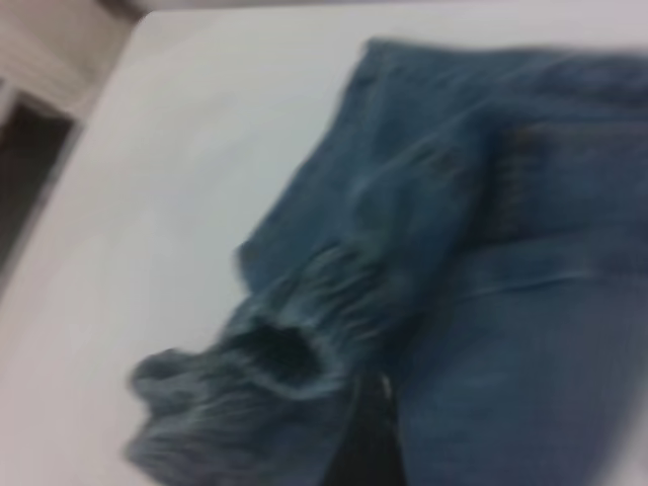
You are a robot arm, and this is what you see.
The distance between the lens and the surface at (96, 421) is 49.4 cm.
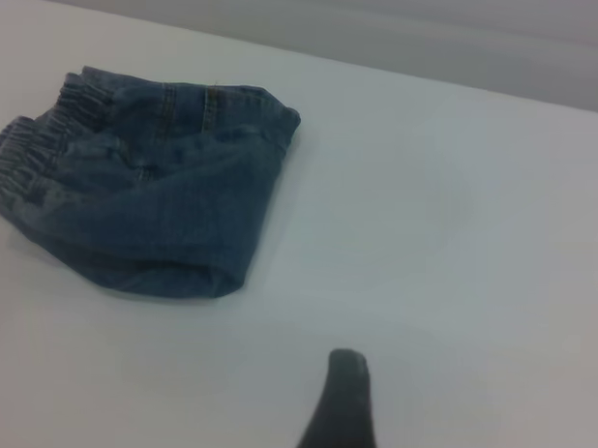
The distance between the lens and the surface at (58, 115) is 55.6 cm.
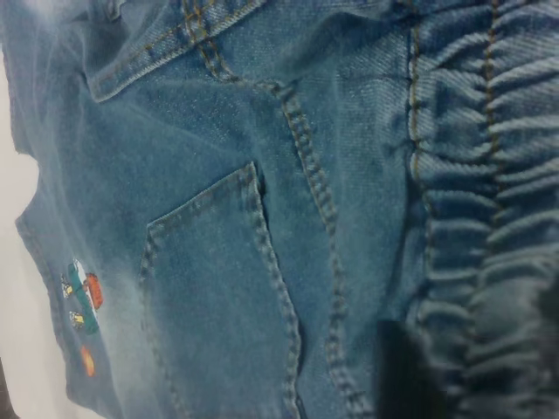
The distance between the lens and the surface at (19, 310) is 68.1 cm.
